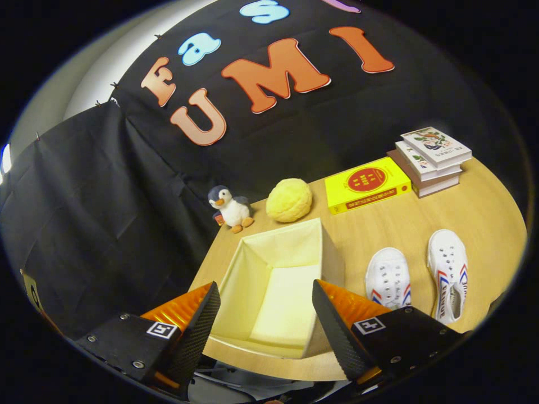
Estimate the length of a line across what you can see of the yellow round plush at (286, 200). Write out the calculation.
Physical size ≈ 14.6 cm
Opposite edges: (267, 200), (311, 200)
Size in the image = 311 - 267 = 44 px
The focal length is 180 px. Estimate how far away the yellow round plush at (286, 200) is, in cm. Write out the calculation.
Depth = focal length × physical size / size in the image = 180 × 14.6 / 44 = 59.7 cm
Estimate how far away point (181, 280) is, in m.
0.964
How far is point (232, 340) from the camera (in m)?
0.254
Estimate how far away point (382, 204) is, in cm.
44.5
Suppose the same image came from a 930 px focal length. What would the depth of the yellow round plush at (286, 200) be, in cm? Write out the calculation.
Depth = focal length × physical size / size in the image = 930 × 14.6 / 44 = 308.6 cm
